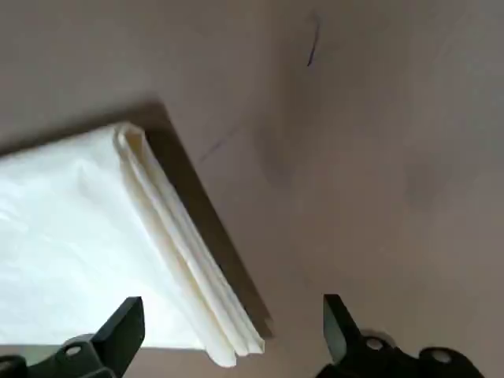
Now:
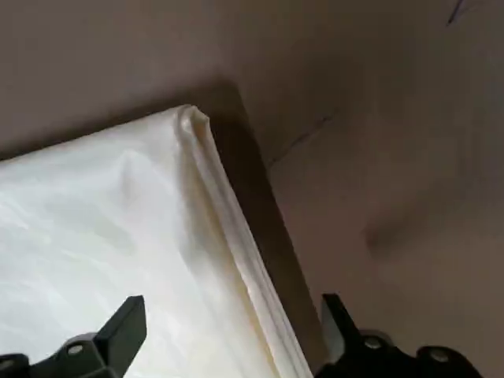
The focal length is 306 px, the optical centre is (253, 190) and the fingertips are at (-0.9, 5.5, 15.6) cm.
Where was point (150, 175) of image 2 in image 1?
[99, 178]
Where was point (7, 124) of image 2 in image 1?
out of view
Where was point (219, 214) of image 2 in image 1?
[157, 208]
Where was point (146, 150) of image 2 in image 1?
[93, 159]
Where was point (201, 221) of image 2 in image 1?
[143, 213]
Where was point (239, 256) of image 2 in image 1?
[178, 237]
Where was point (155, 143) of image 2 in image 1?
[99, 154]
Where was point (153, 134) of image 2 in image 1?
[97, 146]
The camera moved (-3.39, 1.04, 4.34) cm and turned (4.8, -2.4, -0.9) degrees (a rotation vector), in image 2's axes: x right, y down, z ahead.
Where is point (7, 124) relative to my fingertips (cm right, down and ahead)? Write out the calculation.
Same point in image 1: out of view, so can't triangulate
Depth ≈ 16.5 cm
Right of the camera = (x - centre x) * depth / focal length = (7 - 253) * 16.5 / 306 = -13.3 cm
Down from the camera = (y - centre y) * depth / focal length = (124 - 190) * 16.5 / 306 = -3.6 cm
From the fingertips = (right, down, depth) - fingertips = (-13.3, -3.6, 16.5) - (-0.9, 5.5, 15.6) = (-12.4, -9.1, 0.9) cm
Between the fingers? no
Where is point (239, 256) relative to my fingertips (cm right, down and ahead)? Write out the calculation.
Same point in image 1: (178, 237)
Lens distortion: small
Without the rotation = (178, 237) rotated by (-4.8, 2.4, 0.9) degrees = (189, 262)
Parallax in x = 189 - 239 = -50 px
Pixels from centre = 189 - 253 = -64 px
Depth = (focal length * move right - pixels from centre * move ahead) / parallax = (306 * (-3.39) - (-64) * 4.34) / (-50) = (-1037.34 - (-277.76)) / (-50) = -759.58 / (-50) = 15.2 cm
Right of the camera = (x - centre x) * depth / focal length = (239 - 253) * 15.2 / 306 = -0.7 cm
Down from the camera = (y - centre y) * depth / focal length = (256 - 190) * 15.2 / 306 = 3.3 cm
From the fingertips = (right, down, depth) - fingertips = (-0.7, 3.3, 15.2) - (-0.9, 5.5, 15.6) = (0.2, -2.2, -0.4) cm
Between the fingers? no
